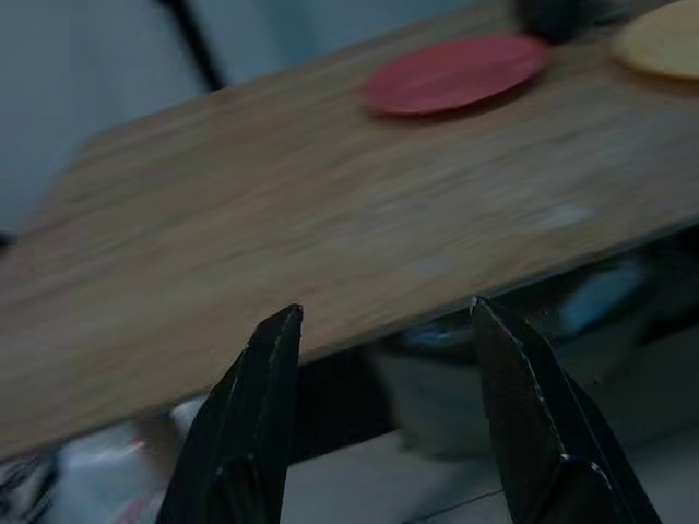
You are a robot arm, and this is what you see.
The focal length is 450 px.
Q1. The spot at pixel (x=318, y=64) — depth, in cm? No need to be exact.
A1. 81 cm

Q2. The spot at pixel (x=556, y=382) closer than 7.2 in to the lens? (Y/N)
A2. Y

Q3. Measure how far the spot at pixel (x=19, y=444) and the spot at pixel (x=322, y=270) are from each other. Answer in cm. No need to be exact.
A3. 20 cm

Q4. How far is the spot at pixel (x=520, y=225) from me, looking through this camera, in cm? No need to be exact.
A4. 28 cm

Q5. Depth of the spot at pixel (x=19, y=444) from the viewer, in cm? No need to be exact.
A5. 25 cm

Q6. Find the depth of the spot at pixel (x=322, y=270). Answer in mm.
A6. 296 mm

